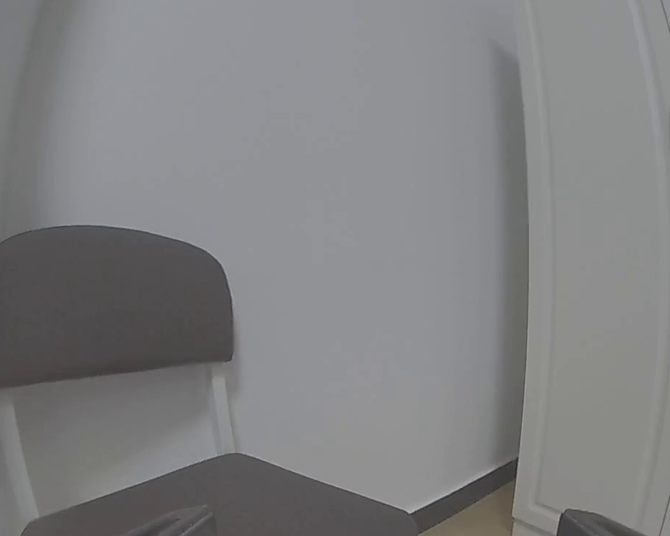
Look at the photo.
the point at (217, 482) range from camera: 47.9 cm
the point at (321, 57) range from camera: 81.9 cm
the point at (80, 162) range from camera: 56.4 cm
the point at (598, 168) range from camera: 71.8 cm
